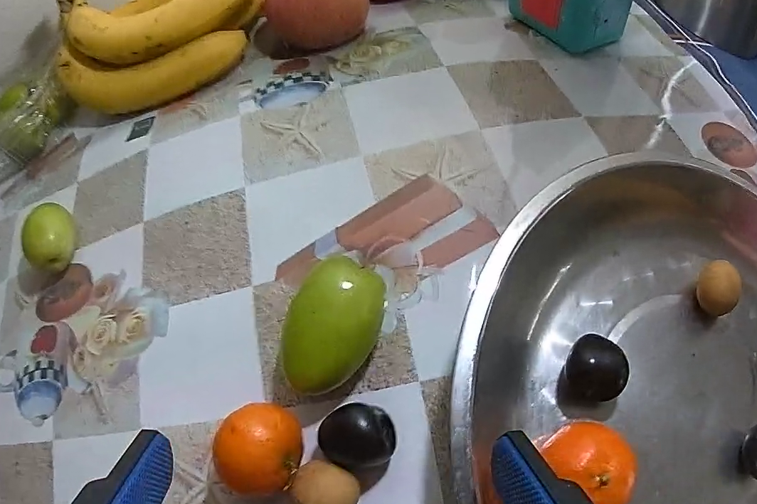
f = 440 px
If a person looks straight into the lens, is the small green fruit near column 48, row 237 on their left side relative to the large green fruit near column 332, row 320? no
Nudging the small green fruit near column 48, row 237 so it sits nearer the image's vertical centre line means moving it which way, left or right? right
